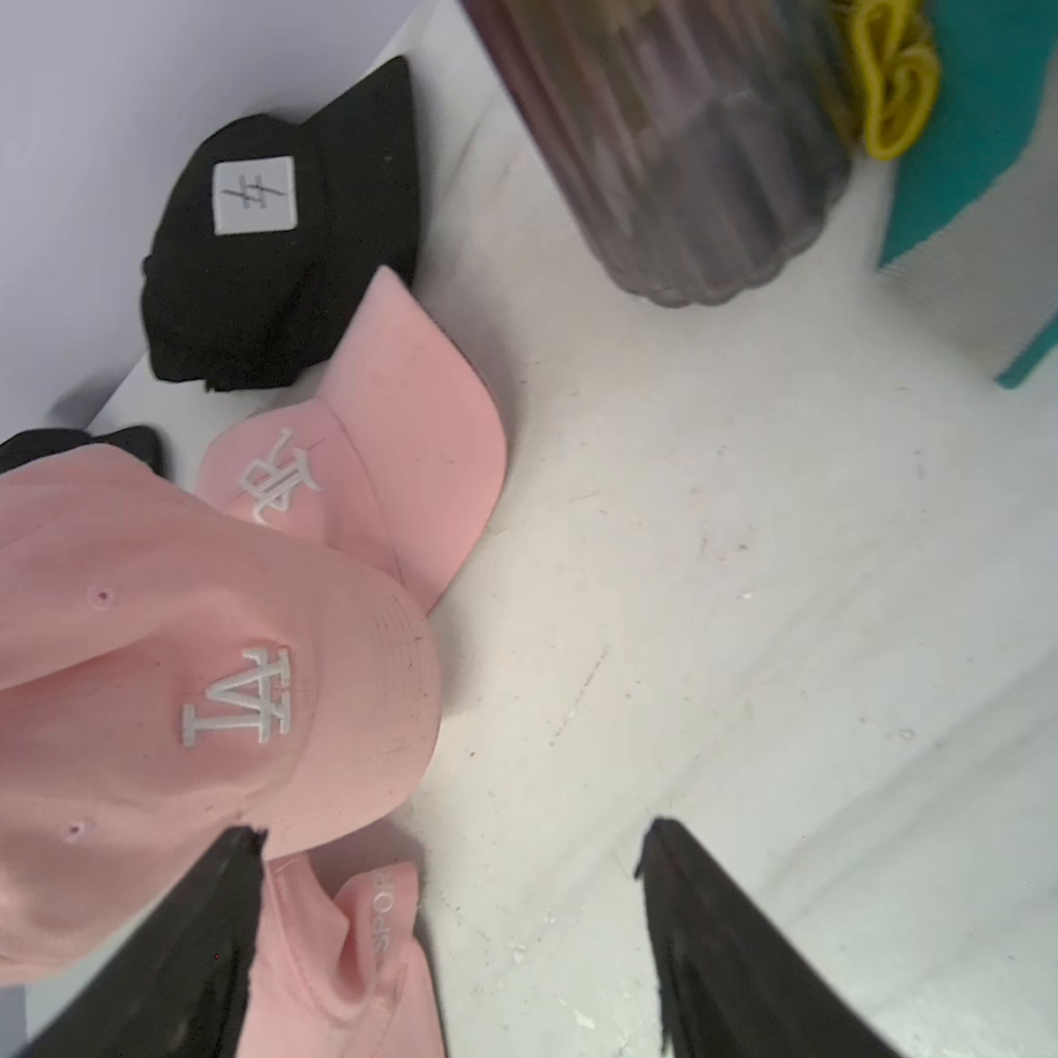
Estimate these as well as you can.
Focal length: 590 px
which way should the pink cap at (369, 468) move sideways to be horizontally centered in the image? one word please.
Right

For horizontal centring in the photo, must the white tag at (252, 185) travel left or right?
Right

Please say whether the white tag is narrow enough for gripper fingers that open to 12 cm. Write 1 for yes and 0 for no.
1

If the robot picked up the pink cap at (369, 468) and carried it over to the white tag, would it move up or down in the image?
Up

